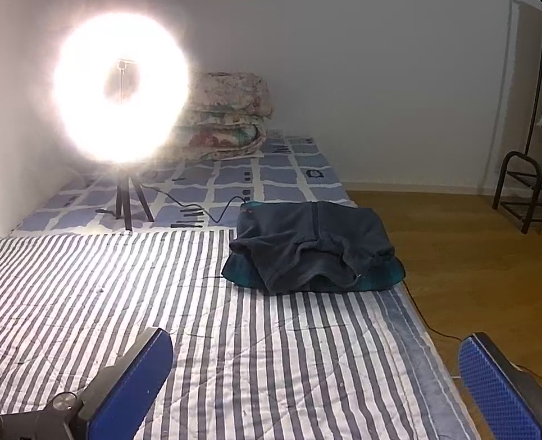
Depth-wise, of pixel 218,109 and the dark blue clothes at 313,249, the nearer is the dark blue clothes at 313,249.
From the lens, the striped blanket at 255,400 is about thirty-eight centimetres away.
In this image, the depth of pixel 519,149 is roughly one hundred ninety centimetres.
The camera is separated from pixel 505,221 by one hundred seventy-one centimetres.
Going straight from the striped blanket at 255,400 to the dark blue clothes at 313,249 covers twenty-eight centimetres.
